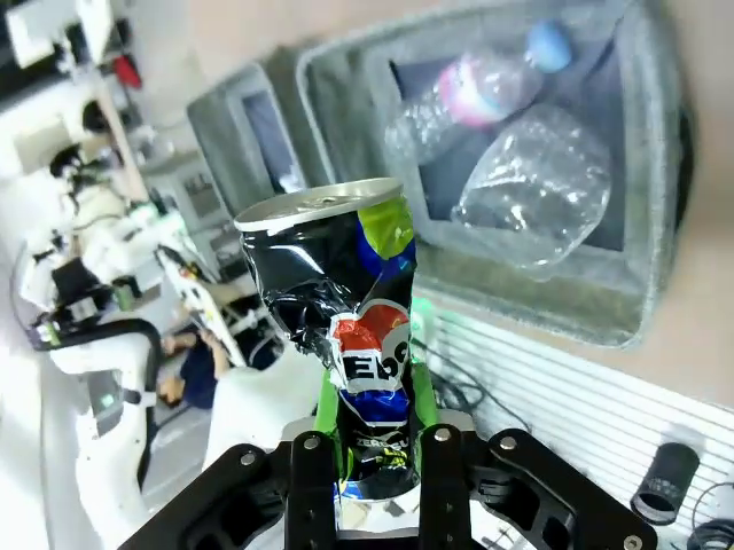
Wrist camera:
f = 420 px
The can at <344, 287> has a depth from the camera of 4.0 inches.
The point at <538, 29> has a depth from the camera of 8.2 inches.
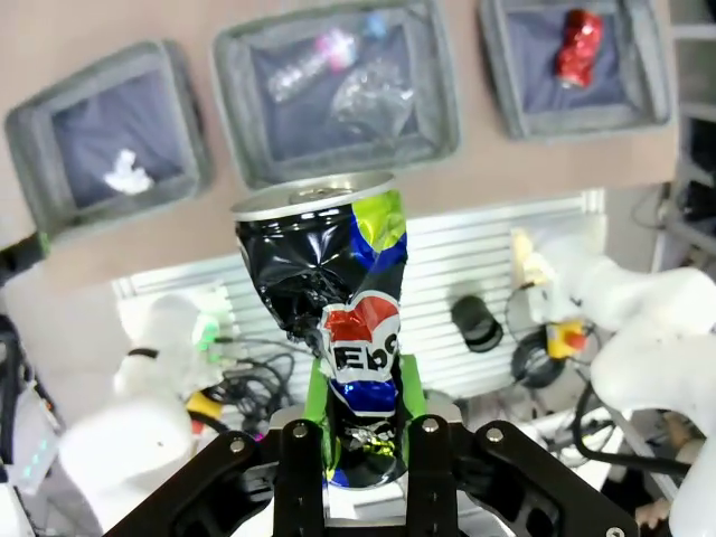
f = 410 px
The dented dark blue-black can at <331, 335> has a depth from the camera of 4.3 inches.
The point at <84, 261> has a depth from the camera of 23.0 inches.
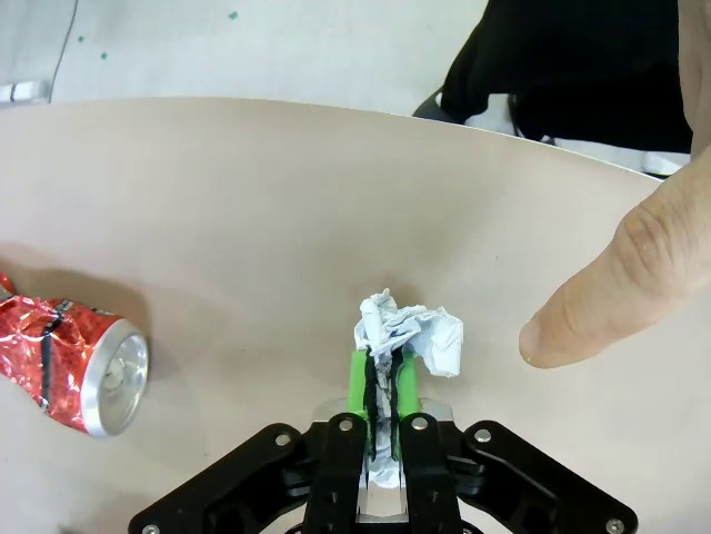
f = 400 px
The crushed red can at <78, 361> has a depth from the camera of 4.6 inches.
The point at <207, 227> has a depth from the camera of 6.0 inches.
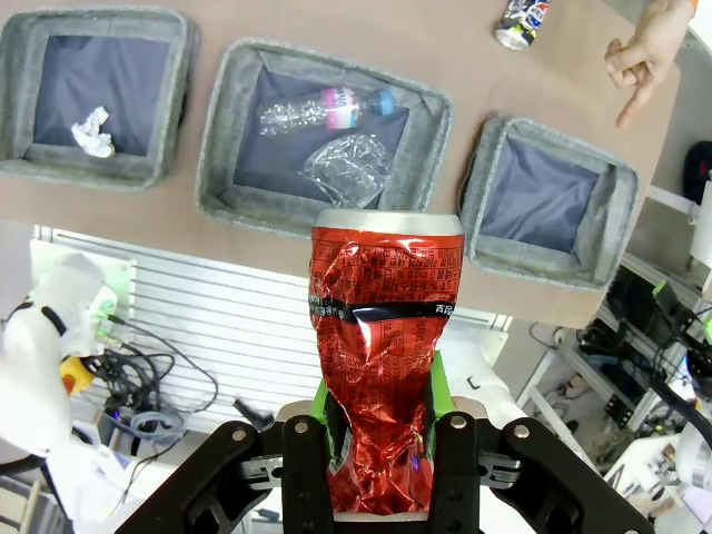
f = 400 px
The can at <384, 323> has a depth from the camera of 4.7 inches.
The point at <660, 115> has a depth from the camera of 23.0 inches.
